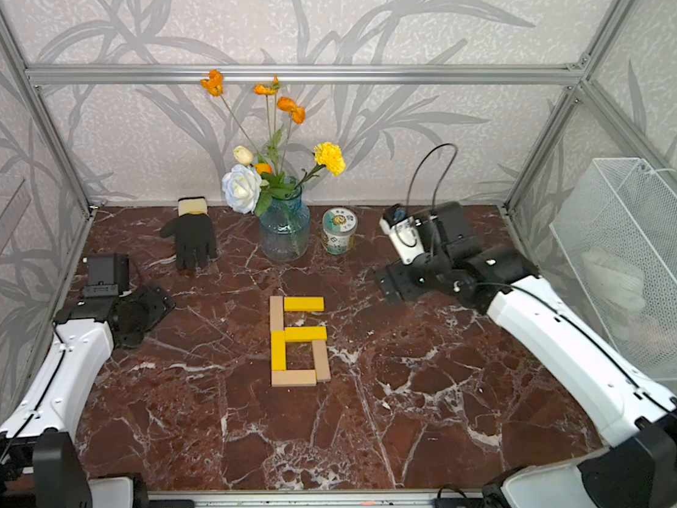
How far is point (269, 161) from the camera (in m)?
0.99
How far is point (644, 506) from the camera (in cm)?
41.5
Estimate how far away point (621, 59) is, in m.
0.89
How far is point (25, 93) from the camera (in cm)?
97.2
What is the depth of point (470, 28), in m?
0.92
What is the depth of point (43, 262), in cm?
108.5
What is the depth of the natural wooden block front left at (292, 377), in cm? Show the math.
Edge pixels: (270, 377), (315, 377)
Actual size ≈ 9.2 cm
Size in pixels = 315 − 270 = 45 px
Focal length ≈ 450 px
Depth = focal length × actual size ÷ size in pixels = 450 × 9.2 ÷ 45 = 92.0 cm
